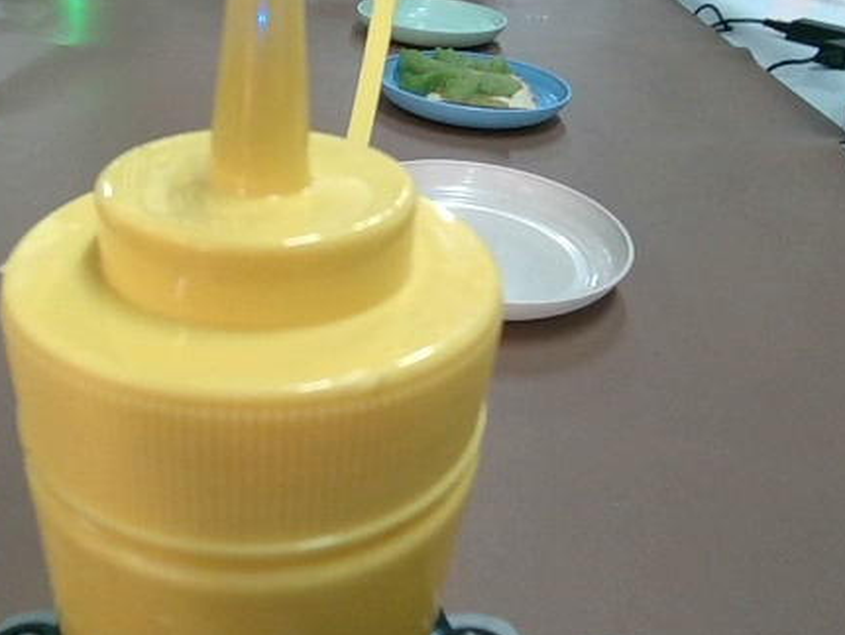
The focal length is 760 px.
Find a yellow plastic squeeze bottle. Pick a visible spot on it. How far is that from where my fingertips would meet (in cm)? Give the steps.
Where the fingertips would meet: pixel (275, 579), depth: about 16.4 cm
Yellow plastic squeeze bottle: pixel (252, 329), depth: about 7.0 cm
Ahead = object depth - fingertip depth = 7.0 - 16.4 = -9.4 cm
Right of the fingertips: about 0.4 cm
Down from the fingertips: about -5.7 cm
Total distance = sqrt(ahead^2 + right^2 + down^2) = sqrt((-9.4)^2 + 0.4^2 + (-5.7)^2) = 11.0 cm
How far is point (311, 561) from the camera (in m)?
0.07
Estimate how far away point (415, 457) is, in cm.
7.2
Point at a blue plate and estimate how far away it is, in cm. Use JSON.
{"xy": [553, 93], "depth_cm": 77.7}
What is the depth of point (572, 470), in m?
0.34
